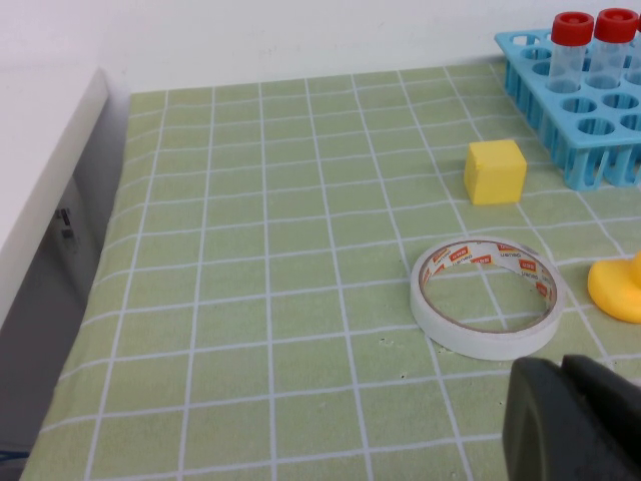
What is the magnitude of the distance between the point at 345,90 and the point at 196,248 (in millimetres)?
271

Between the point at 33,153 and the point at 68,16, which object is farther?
the point at 68,16

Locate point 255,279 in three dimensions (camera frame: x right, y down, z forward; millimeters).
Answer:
(-47, 23, 423)

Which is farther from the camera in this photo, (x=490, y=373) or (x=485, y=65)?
(x=485, y=65)

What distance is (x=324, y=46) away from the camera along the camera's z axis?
0.64 meters

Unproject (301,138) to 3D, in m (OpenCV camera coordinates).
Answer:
(-0.019, -0.100, 0.566)

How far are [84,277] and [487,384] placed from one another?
0.51 meters

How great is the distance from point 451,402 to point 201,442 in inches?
5.39

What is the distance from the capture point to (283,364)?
1.194 ft

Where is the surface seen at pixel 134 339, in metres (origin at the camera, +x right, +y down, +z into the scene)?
(-0.119, 0.059, 0.386)

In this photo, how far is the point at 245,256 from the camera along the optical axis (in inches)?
17.42

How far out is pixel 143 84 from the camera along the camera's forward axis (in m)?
0.66

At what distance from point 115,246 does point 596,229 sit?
355 millimetres

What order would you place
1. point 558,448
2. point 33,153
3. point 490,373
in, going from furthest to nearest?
point 33,153
point 490,373
point 558,448

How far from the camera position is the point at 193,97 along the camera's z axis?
64.1cm

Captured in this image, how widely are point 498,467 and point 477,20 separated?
47.4cm

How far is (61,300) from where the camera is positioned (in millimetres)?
690

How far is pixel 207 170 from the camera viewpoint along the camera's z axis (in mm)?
534

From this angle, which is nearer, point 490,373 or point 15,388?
point 490,373

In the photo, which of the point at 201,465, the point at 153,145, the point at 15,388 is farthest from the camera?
the point at 15,388

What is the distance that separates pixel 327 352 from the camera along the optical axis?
1.210ft

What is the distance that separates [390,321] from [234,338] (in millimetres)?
98

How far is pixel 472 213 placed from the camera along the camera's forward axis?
46.4 centimetres
